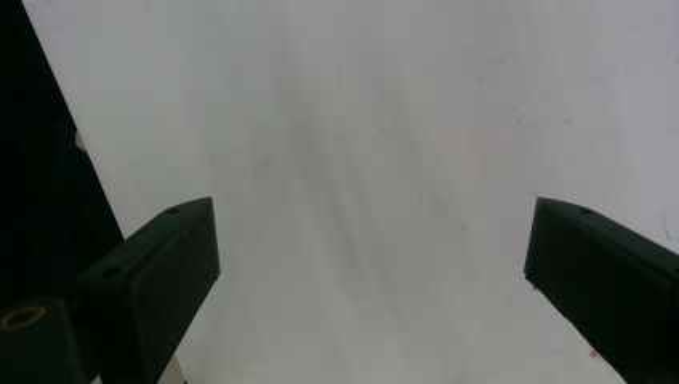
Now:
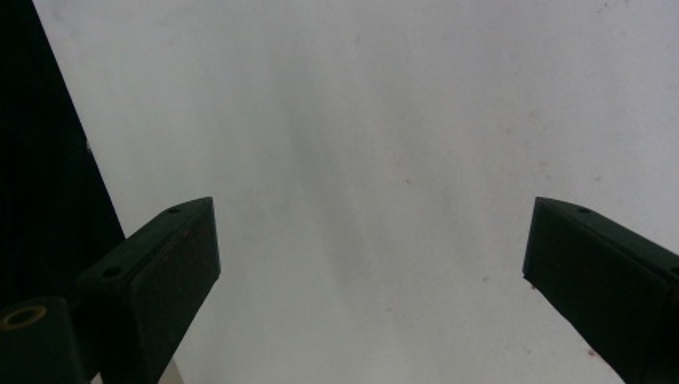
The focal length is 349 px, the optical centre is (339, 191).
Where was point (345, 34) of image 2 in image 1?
out of view
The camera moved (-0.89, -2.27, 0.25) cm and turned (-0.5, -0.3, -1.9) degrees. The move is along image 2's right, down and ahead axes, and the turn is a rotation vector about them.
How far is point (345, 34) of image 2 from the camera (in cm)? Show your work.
Match in image 1: out of view, so can't triangulate
Depth ≈ 15.0 cm
